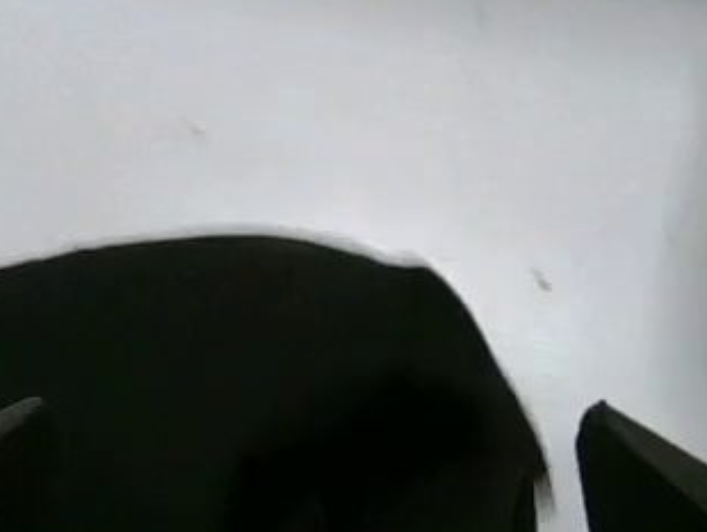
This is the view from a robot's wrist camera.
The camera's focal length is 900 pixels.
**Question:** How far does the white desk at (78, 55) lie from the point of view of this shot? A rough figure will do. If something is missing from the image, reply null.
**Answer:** roughly 20 in

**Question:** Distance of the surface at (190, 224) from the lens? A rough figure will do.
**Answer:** roughly 19 in

